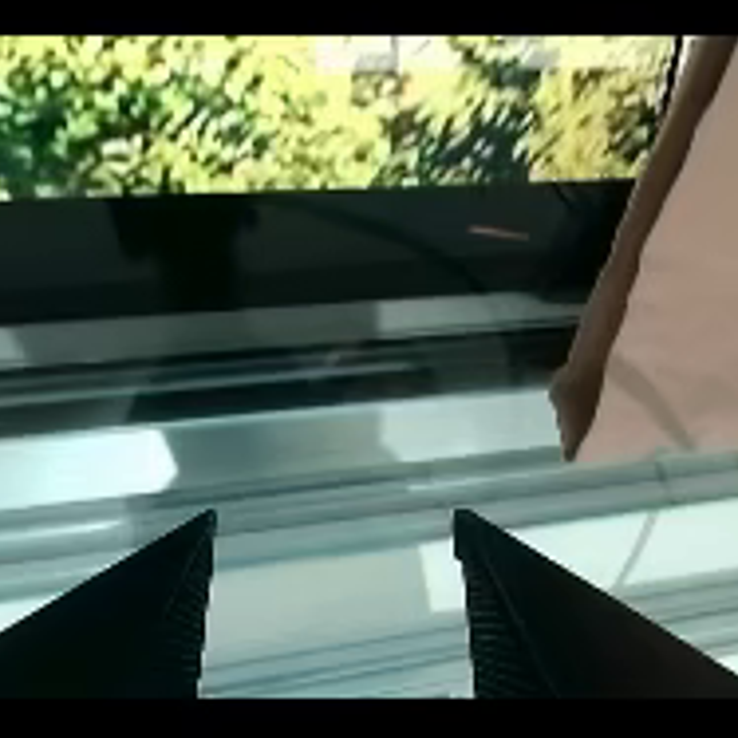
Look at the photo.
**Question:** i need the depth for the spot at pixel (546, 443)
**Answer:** About 11.0 in.

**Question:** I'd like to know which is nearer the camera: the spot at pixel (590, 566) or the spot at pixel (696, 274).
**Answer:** The spot at pixel (696, 274).

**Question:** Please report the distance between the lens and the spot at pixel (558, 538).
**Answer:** About 12.2 in.

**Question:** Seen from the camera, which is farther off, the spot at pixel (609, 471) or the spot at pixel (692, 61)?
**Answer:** The spot at pixel (609, 471).

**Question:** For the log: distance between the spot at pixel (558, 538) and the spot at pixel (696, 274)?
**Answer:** About 4.1 in.

